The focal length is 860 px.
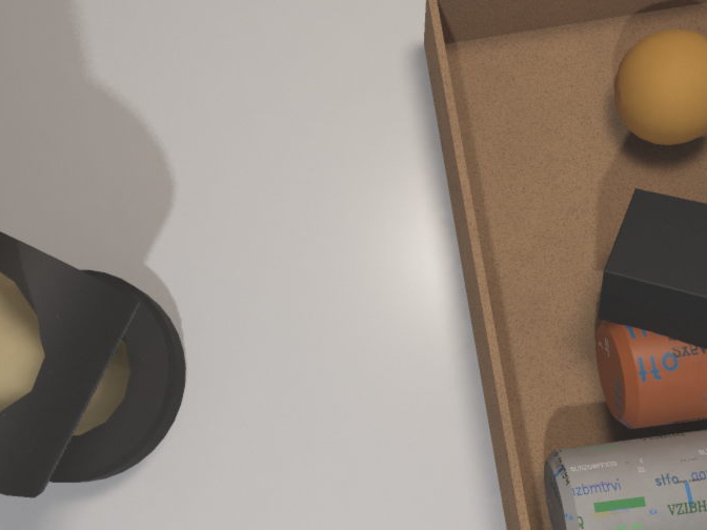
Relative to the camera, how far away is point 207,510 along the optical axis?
1.863 ft

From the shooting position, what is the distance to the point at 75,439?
548 millimetres

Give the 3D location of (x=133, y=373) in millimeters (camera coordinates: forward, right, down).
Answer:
(555, -144, 71)

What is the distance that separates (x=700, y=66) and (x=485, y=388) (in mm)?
240

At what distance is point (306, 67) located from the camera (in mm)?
635

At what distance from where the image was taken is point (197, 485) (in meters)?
0.57

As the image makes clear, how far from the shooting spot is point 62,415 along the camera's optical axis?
44.2 centimetres

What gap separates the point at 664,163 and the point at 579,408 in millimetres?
180

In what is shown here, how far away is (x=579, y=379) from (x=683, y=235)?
127 millimetres

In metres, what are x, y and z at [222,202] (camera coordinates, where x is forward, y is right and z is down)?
(0.615, -0.094, -0.045)

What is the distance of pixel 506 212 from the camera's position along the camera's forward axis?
599 millimetres

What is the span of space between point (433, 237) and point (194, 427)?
211 millimetres

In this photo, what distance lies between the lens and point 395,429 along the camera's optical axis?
57.3cm

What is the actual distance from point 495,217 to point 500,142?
2.17 inches

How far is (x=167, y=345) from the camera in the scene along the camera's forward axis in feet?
1.83

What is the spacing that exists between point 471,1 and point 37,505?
448 mm

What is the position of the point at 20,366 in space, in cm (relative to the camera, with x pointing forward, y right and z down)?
(40.5, -15.9, 4.8)

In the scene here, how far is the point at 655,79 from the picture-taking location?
21.37 inches
